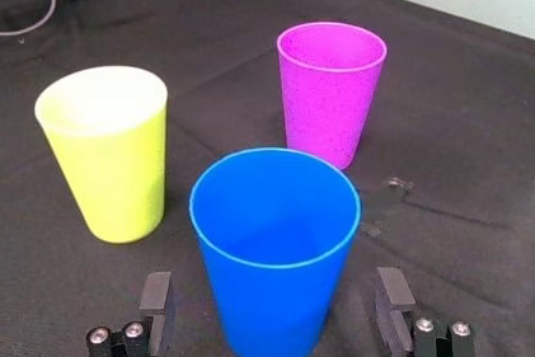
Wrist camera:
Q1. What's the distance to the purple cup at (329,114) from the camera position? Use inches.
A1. It's 11.4 in away.

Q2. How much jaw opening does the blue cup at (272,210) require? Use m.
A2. Just about 0.057 m.

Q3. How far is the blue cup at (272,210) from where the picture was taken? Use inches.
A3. It's about 9.1 in away.

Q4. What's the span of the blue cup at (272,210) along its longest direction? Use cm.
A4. 8.8 cm.

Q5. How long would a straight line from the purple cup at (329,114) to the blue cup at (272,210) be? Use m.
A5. Around 0.083 m, point to point.

